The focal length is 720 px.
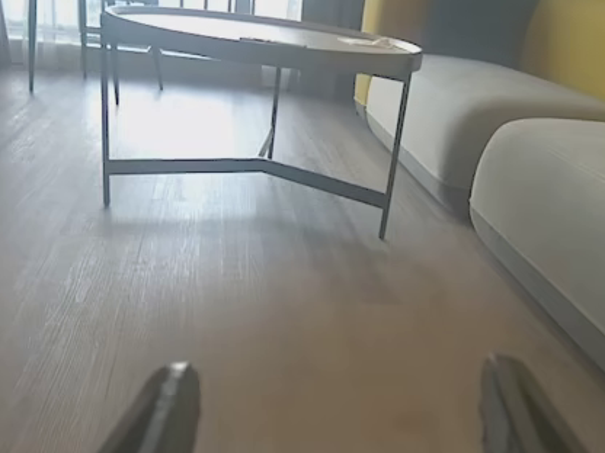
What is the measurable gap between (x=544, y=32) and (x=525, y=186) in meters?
1.526

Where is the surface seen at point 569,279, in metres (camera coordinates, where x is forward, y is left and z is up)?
(1.285, -0.495, -0.097)

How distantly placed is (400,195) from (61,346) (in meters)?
1.217

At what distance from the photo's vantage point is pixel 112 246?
161.5 cm

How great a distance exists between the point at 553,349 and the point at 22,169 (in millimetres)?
1521

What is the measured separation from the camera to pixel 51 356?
1.164 m

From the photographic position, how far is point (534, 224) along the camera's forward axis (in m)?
1.462

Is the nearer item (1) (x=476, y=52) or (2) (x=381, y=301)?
(2) (x=381, y=301)

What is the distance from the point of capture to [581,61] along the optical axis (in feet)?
8.155

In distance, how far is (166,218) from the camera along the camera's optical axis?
5.926 feet

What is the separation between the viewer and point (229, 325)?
51.30 inches

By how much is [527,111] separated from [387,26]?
131.3cm

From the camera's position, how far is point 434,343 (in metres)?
1.296

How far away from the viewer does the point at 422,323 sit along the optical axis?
137.3cm

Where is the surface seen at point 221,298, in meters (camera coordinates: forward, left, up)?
(1.406, 0.159, -0.142)
